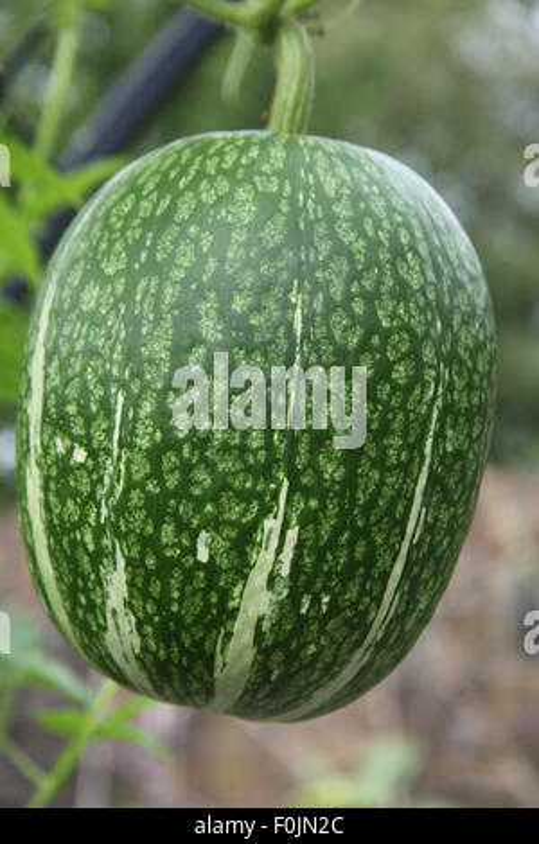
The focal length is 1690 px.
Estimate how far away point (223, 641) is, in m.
0.692
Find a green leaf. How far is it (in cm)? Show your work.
Pixel: (106, 728)
Edges: (36, 715), (166, 746)
Span in pixels = sqrt((166 - 36)**2 + (746 - 715)**2) = 134 px
Real span ~ 6.5 cm
Depth = focal length * real span / span in pixels = 1690 * 6.5 / 134 = 82.0 cm
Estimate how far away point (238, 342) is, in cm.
66.6
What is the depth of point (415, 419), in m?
0.685
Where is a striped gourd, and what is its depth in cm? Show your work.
Pixel: (256, 500)
Edges: (212, 704), (293, 139)
Span in pixels = sqrt((293 - 212)**2 + (704 - 139)**2) = 571 px
Real span ~ 23.3 cm
Depth = focal length * real span / span in pixels = 1690 * 23.3 / 571 = 69.0 cm
